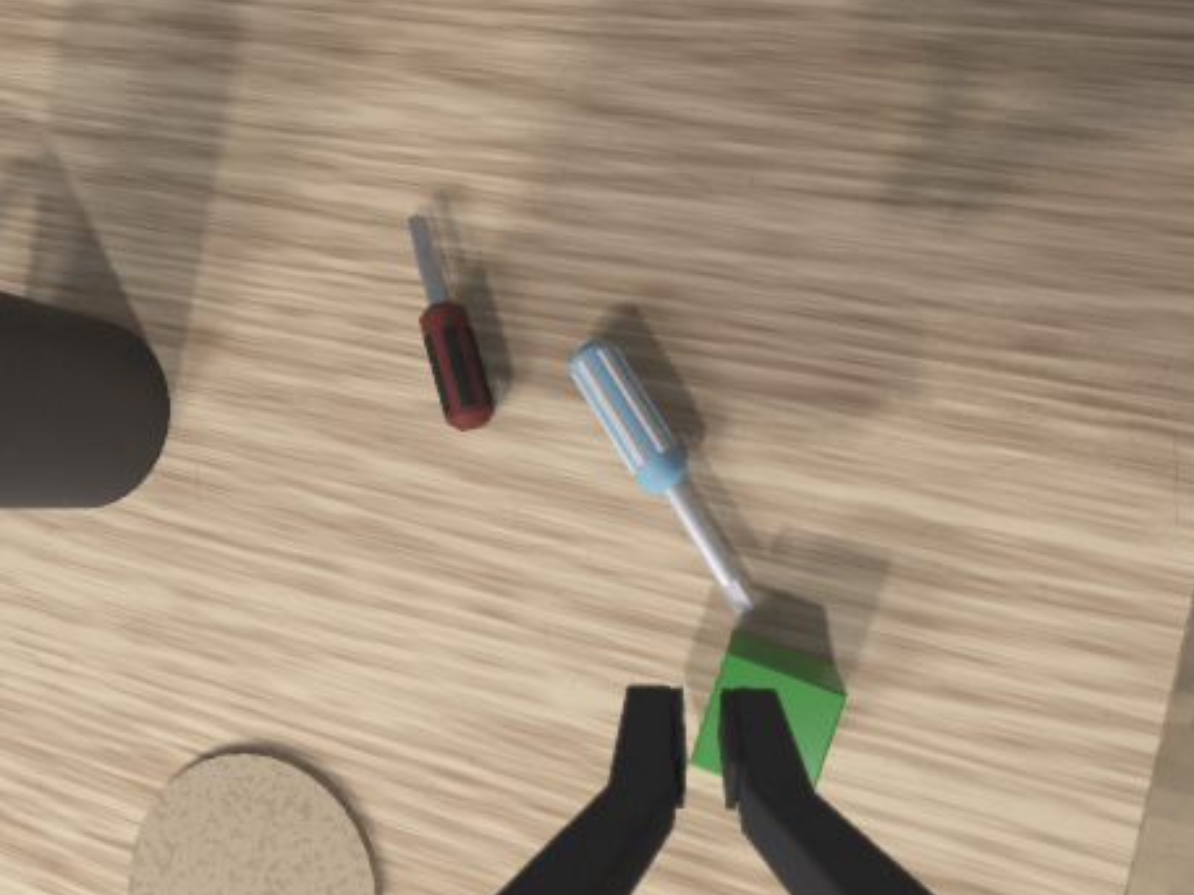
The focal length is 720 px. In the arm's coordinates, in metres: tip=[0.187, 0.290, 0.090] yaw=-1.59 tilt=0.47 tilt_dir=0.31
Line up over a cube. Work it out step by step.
Cube: pixel (797, 686)
Where the gripper would land: (730, 614)
Error right in the image ≈ 0.019 m
Error up in the image ≈ -0.014 m
Image right, in the arm's axes = (cos(yaw), sin(yaw)) = (cos(-1.59), sin(-1.59)) = (-0.019, -1.000)
Image up, in the arm's axes = (-sin(yaw), cos(yaw)) = (1.000, -0.019)
Move = error right × image right + error up × image up = 0.019 × (-0.019, -1.000) + (-0.014) × (1.000, -0.019) = (-0.014, -0.019) m
Goal = tip + move = (0.187, 0.290) + (-0.014, -0.019) = (0.173, 0.271) m
Length of the move = √((-0.014)² + (-0.019)²) = 0.024 m
Lined up before the move (within 0.02 m)? 0.024 ≥ 0.02, so no
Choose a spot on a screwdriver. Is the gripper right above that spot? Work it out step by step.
Screwdriver: pixel (653, 456)
Where the gripper would land: (730, 614)
Error right in the image ≈ -0.023 m
Error up in the image ≈ 0.048 m
Image right, in the arm's axes = (cos(yaw), sin(yaw)) = (cos(-1.59), sin(-1.59)) = (-0.019, -1.000)
Image up, in the arm's axes = (-sin(yaw), cos(yaw)) = (1.000, -0.019)
Move = error right × image right + error up × image up = -0.023 × (-0.019, -1.000) + 0.048 × (1.000, -0.019) = (0.048, 0.022) m
Goal = tip + move = (0.187, 0.290) + (0.048, 0.022) = (0.235, 0.312) m
Length of the move = √(0.048² + 0.022²) = 0.053 m
Lined up (within 0.02 m)? 0.053 ≥ 0.02, so no
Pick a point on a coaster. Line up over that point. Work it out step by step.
Coaster: pixel (255, 893)
Where the gripper would land: (730, 614)
Error right in the image ≈ -0.159 m
Error up in the image ≈ -0.104 m
Image right, in the arm's axes = (cos(yaw), sin(yaw)) = (cos(-1.59), sin(-1.59)) = (-0.019, -1.000)
Image up, in the arm's axes = (-sin(yaw), cos(yaw)) = (1.000, -0.019)
Move = error right × image right + error up × image up = -0.159 × (-0.019, -1.000) + (-0.104) × (1.000, -0.019) = (-0.101, 0.161) m
Goal = tip + move = (0.187, 0.290) + (-0.101, 0.161) = (0.086, 0.451) m
Length of the move = √((-0.101)² + 0.161²) = 0.190 m
Lined up before the move (within 0.02 m)? 0.190 ≥ 0.02, so no
